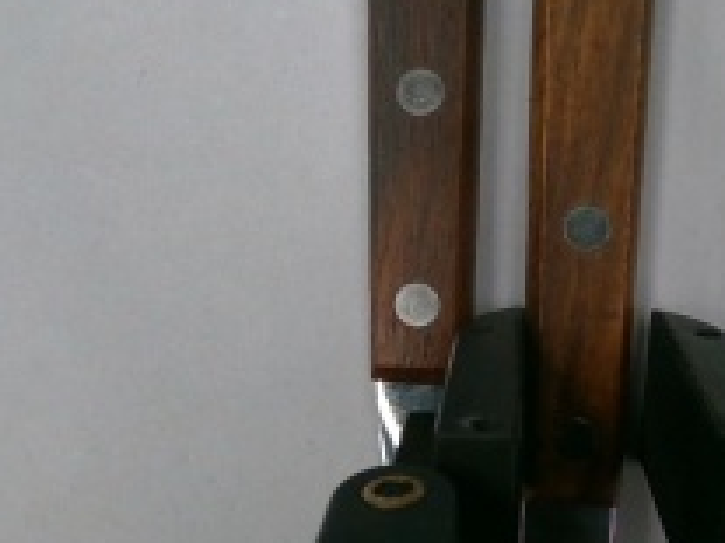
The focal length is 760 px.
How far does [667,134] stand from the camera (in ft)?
0.32

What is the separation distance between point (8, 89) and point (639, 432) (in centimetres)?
9.5

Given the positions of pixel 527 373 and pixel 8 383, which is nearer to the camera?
pixel 527 373

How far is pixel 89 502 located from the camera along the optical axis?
0.373 ft

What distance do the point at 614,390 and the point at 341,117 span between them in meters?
0.05

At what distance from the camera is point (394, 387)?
9.9cm

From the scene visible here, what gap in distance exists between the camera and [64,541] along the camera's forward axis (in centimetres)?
11.4

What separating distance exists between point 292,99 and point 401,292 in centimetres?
3.6

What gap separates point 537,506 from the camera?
0.09 meters

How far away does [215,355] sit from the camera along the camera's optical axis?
110mm

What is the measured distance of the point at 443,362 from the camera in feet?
0.28

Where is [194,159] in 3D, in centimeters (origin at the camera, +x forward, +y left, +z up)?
(11.0, 2.2, 1.5)

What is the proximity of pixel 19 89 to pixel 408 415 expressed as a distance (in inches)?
2.74

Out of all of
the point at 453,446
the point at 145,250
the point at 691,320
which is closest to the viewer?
the point at 453,446

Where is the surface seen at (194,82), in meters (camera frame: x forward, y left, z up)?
(0.110, 0.022, 0.025)

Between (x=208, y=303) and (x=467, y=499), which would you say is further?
(x=208, y=303)

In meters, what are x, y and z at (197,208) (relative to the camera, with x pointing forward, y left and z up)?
(0.110, 0.022, 0.008)

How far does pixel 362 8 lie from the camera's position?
10.5 cm

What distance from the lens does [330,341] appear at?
107mm

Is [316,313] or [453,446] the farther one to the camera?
[316,313]

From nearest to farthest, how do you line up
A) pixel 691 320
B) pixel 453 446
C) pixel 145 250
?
pixel 453 446
pixel 691 320
pixel 145 250

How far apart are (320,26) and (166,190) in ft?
0.10

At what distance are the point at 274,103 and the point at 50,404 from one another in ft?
0.17
